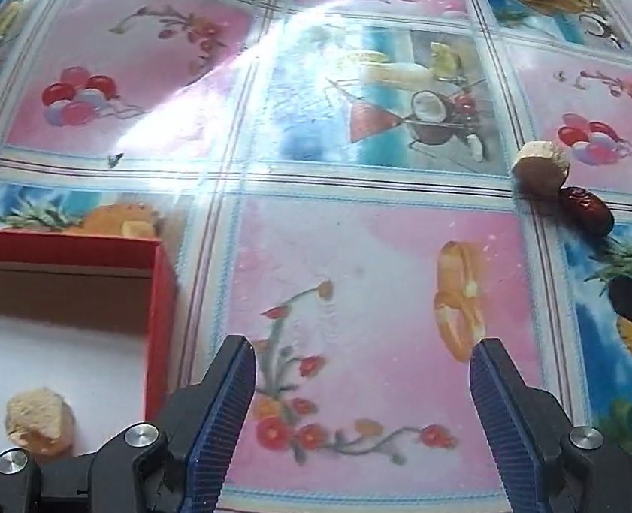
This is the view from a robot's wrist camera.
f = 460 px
> What's the camera depth reading for point column 160, row 399 (inches)? Number only.
6
> Please report the distance between the lens and point column 251, row 84. Report lengths in inches. Number only.
10
> Checking: how far is point column 420, row 336 from my camera right now (inches)? Number only.
7
> How far does the camera sit from point column 183, row 108 (inches)? Number only.
9
> Say the depth of point column 425, row 271. Report lengths in inches. Number only.
8
> What's the distance from my viewpoint to point column 287, row 34 (inches)? Number only.
11
